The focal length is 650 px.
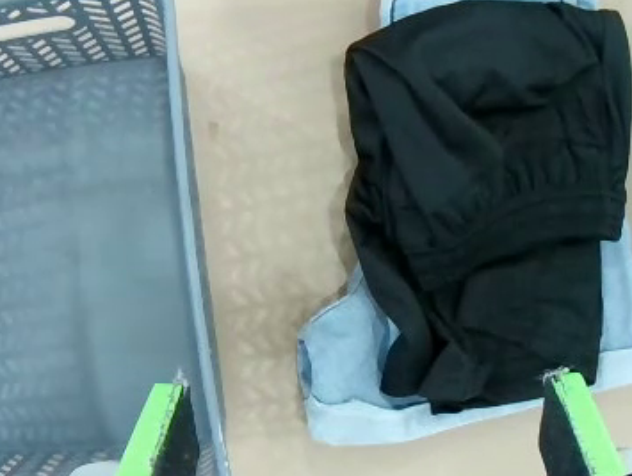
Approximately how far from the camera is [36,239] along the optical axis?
1.453 ft

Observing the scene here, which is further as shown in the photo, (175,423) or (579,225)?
(579,225)

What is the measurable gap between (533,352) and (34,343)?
362 millimetres

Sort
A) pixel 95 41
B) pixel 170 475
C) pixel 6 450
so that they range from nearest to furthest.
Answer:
pixel 170 475 < pixel 95 41 < pixel 6 450

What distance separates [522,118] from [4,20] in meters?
0.345

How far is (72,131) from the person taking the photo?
1.461ft

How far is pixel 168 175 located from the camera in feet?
1.476

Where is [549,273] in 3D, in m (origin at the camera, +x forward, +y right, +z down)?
(0.437, 0.165, 0.027)

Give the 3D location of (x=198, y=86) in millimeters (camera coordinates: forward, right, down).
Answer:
(459, -87, -110)

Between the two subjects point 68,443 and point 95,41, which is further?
point 68,443

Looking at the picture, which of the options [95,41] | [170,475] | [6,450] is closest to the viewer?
[170,475]

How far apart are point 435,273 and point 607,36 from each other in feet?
0.680

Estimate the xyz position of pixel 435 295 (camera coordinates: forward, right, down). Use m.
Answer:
(0.423, 0.079, 0.039)

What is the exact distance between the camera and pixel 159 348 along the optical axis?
447mm

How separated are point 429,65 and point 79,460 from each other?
0.360m

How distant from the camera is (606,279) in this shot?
45.2 centimetres

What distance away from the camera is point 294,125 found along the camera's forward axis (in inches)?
18.21

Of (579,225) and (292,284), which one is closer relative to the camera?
(579,225)

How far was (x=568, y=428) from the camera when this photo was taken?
11.4 centimetres

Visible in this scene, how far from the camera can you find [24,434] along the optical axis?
1.441 feet

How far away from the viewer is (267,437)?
1.497 ft

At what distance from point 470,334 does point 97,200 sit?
279 millimetres

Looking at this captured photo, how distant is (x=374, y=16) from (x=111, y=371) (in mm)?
328
